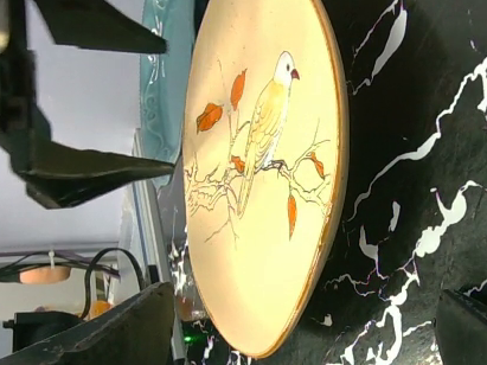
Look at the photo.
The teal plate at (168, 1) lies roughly 36.3 cm from the fingertips.
